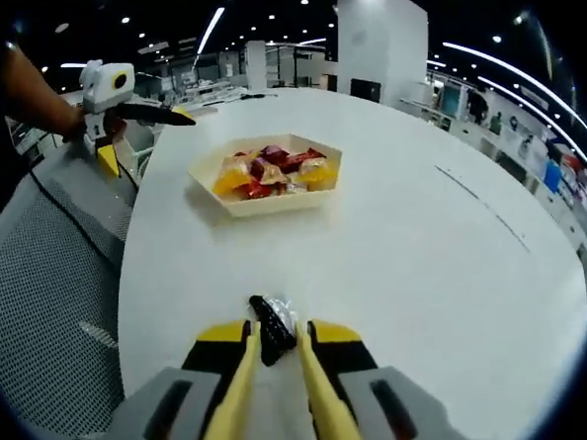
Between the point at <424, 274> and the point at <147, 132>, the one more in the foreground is the point at <424, 274>.
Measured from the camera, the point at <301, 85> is 197 inches away.
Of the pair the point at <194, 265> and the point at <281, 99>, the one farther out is the point at <281, 99>.
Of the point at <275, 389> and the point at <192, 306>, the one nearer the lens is the point at <275, 389>.
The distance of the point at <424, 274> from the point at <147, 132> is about 71 inches.
